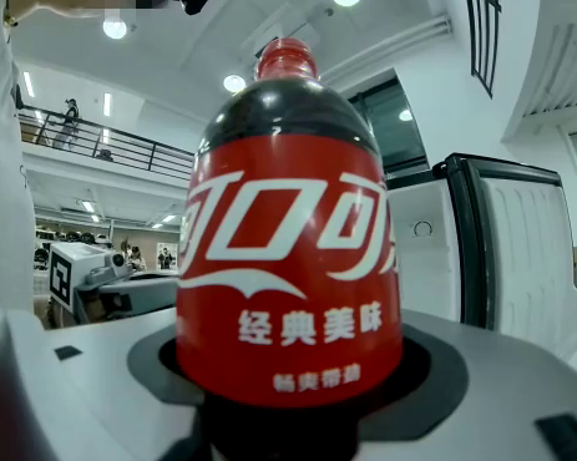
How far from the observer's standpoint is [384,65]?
8.614 feet

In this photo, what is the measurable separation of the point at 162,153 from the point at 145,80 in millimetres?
1726

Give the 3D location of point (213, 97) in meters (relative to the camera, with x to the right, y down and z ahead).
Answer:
(-1.858, -3.195, 3.768)

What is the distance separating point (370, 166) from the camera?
64mm

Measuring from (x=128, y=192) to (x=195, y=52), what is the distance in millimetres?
3238

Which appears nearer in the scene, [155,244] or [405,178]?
[405,178]

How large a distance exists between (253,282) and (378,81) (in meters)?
4.596

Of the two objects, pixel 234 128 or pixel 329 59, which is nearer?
pixel 234 128

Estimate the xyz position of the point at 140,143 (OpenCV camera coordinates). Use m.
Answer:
(-3.249, -1.805, 3.224)

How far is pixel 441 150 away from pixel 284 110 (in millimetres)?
3387

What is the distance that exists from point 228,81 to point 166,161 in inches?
88.75

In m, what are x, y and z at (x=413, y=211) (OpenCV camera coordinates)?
(0.288, -0.040, 0.384)

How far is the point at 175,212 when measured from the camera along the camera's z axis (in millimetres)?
4778

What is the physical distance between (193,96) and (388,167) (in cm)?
461.0

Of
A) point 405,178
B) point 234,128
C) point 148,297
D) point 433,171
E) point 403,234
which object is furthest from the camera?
point 403,234

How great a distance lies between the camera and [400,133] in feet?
9.372

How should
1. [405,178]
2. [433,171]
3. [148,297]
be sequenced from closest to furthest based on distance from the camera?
[148,297] → [433,171] → [405,178]

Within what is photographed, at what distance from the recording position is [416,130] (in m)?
2.636

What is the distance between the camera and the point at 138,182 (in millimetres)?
3195

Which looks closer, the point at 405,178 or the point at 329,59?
the point at 405,178

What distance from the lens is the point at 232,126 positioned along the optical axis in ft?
0.195

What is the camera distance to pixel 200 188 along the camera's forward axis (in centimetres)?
6.1

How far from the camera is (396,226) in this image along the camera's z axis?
0.491m
